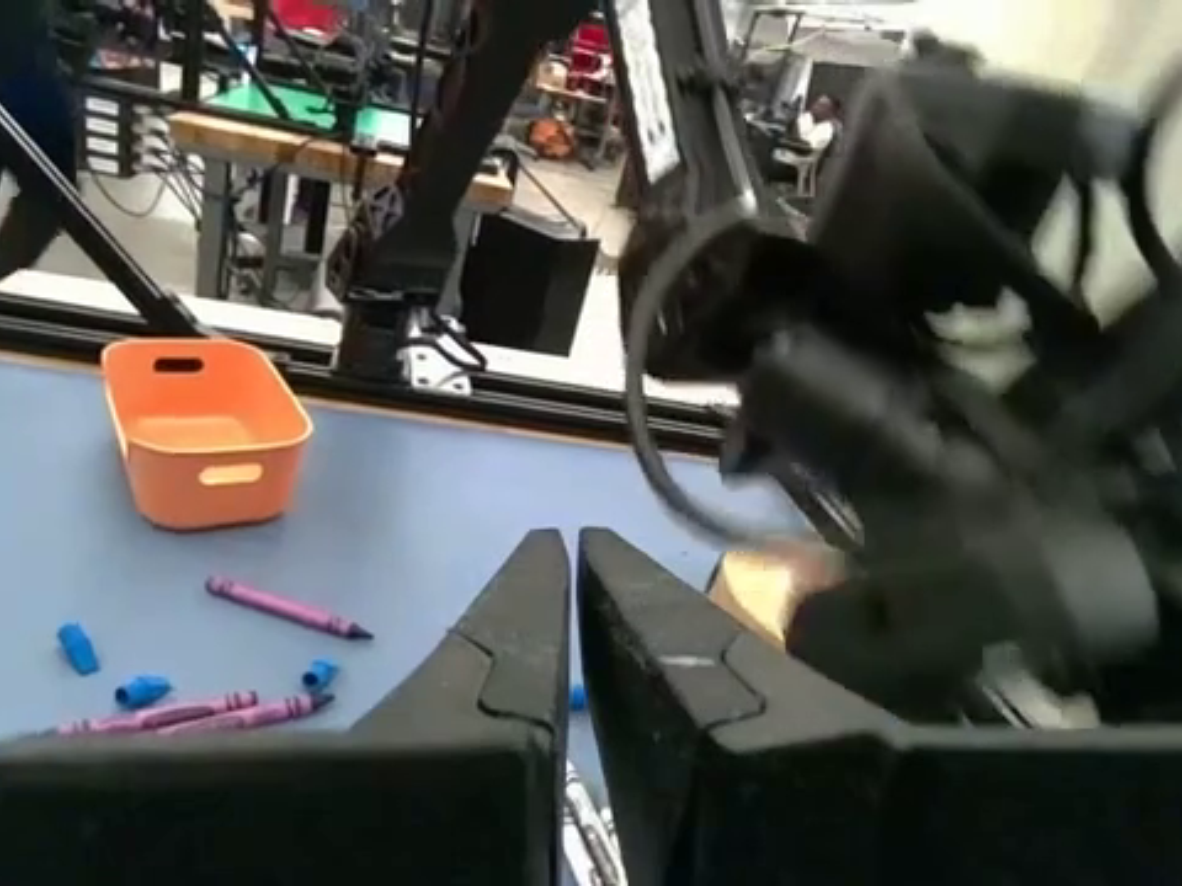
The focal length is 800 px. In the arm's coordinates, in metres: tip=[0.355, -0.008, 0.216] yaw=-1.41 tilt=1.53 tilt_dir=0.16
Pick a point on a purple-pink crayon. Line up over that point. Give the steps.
Purple-pink crayon: at (301, 614)
Going straight down, the gripper lands: below the picture
Gap right in the picture ≈ -0.070 m
Gap up in the picture ≈ 0.251 m
Picture right, in the arm's axes = (cos(yaw), sin(yaw)) = (cos(-1.41), sin(-1.41)) = (0.160, -0.987)
Picture up, in the arm's axes = (-sin(yaw), cos(yaw)) = (0.987, 0.160)
Move = gap right × picture right + gap up × picture up = -0.070 × (0.160, -0.987) + 0.251 × (0.987, 0.160) = (0.237, 0.109) m
New position = tip + move = (0.355, -0.008) + (0.237, 0.109) = (0.592, 0.101) m
Length of the move = √(0.237² + 0.109²) = 0.261 m
Already lined up (within 0.02 m)? 0.261 ≥ 0.02, so no
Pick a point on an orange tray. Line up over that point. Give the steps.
Orange tray: at (185, 466)
Going straight down, the gripper lands: below the picture
Gap right in the picture ≈ -0.149 m
Gap up in the picture ≈ 0.299 m
Picture right, in the arm's axes = (cos(yaw), sin(yaw)) = (cos(-1.41), sin(-1.41)) = (0.160, -0.987)
Picture up, in the arm's axes = (-sin(yaw), cos(yaw)) = (0.987, 0.160)
Move = gap right × picture right + gap up × picture up = -0.149 × (0.160, -0.987) + 0.299 × (0.987, 0.160) = (0.271, 0.195) m
New position = tip + move = (0.355, -0.008) + (0.271, 0.195) = (0.626, 0.187) m
Length of the move = √(0.271² + 0.195²) = 0.334 m
Already lined up (within 0.02 m)? 0.334 ≥ 0.02, so no
